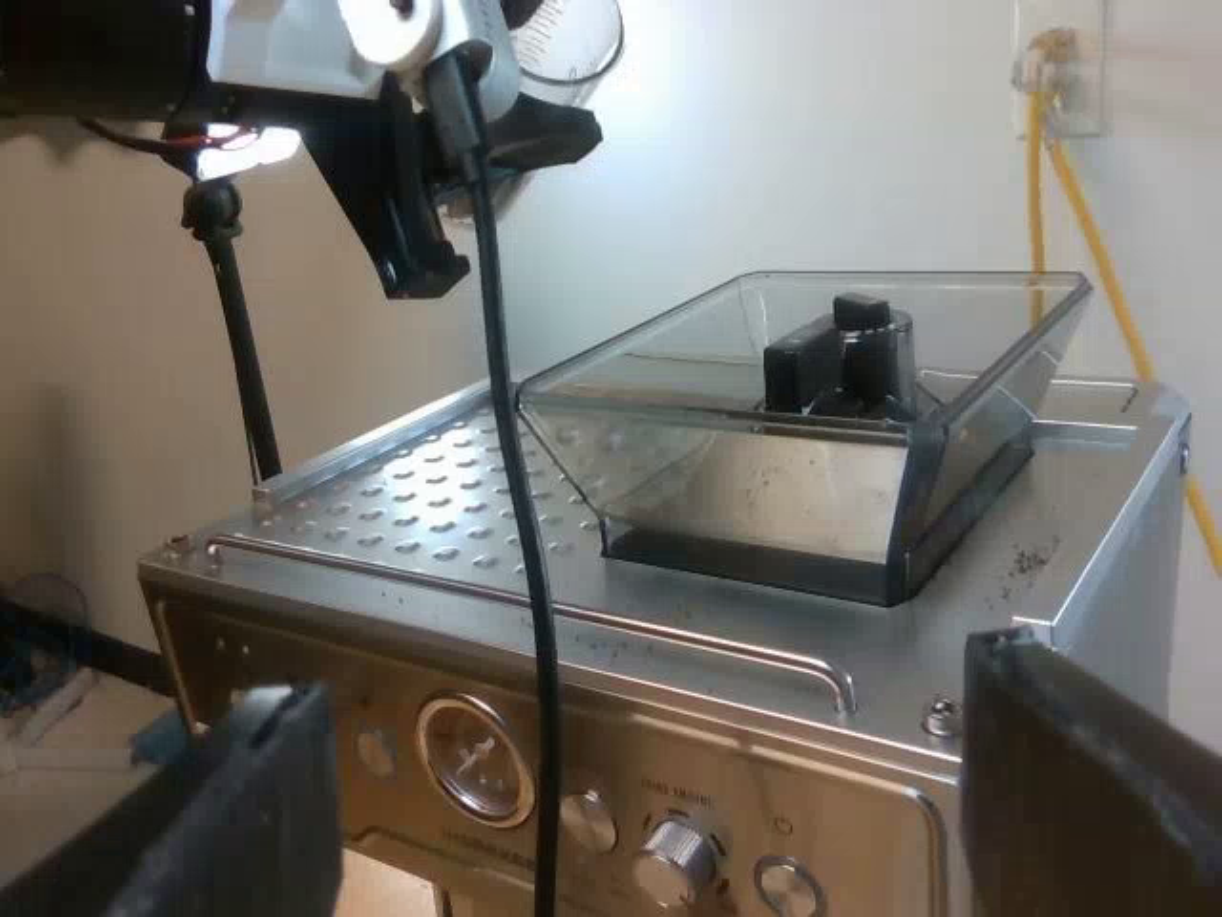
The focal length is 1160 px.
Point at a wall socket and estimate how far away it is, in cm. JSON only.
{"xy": [1079, 115], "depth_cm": 100.1}
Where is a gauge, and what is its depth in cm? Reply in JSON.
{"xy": [472, 763], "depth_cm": 34.7}
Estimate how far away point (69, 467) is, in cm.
206.0
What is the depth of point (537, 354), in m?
1.412
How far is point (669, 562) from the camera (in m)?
0.355
